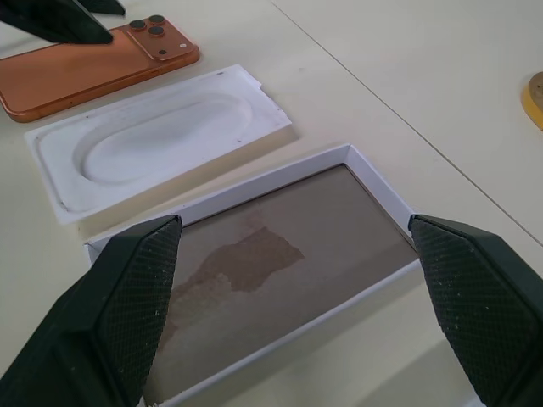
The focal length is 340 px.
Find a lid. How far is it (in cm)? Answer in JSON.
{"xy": [103, 156], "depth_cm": 24.5}
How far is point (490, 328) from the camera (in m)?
0.066
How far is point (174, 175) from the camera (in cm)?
23.3
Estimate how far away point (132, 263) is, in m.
0.069
